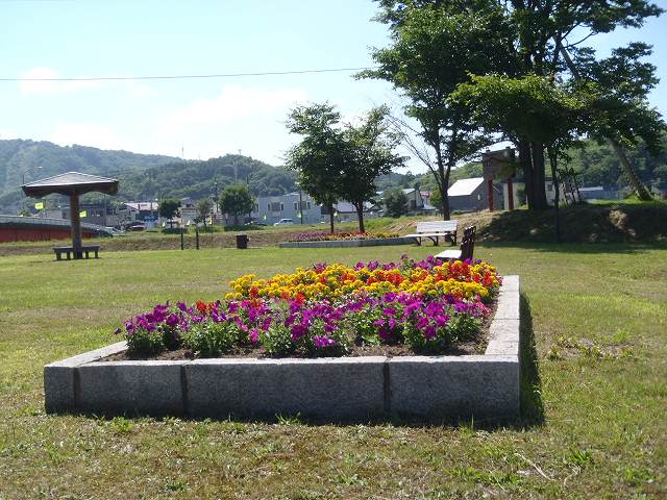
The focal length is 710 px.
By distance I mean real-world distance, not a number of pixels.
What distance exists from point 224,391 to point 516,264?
12.1 m

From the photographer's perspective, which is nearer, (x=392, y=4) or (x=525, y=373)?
(x=525, y=373)

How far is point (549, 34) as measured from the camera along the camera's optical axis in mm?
26344

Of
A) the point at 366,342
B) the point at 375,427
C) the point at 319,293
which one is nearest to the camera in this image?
the point at 375,427

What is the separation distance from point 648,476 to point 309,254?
19.7 metres

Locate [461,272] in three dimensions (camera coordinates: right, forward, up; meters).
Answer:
(1.47, 8.19, -0.26)

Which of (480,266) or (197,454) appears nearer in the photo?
(197,454)

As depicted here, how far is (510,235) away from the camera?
27438 mm

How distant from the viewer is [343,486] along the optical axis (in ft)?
11.8

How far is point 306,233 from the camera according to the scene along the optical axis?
38.6 meters

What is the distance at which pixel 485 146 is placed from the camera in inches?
1248

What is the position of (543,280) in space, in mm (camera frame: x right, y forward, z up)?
(3637, 12320, -532)

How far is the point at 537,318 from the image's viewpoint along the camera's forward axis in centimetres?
827

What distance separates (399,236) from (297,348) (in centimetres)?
2383

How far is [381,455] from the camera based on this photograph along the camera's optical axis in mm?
3961

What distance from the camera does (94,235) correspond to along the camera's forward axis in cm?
6925

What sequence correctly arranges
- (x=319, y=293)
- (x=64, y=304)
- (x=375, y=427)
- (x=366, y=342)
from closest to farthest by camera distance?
(x=375, y=427) → (x=366, y=342) → (x=319, y=293) → (x=64, y=304)

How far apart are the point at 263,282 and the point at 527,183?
24414 mm

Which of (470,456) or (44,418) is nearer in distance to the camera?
(470,456)

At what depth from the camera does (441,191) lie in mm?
32312

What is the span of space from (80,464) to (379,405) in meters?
1.86

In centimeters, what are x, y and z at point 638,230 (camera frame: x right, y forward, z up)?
(1026, 2395, 65)

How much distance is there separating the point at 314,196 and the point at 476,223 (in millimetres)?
8910
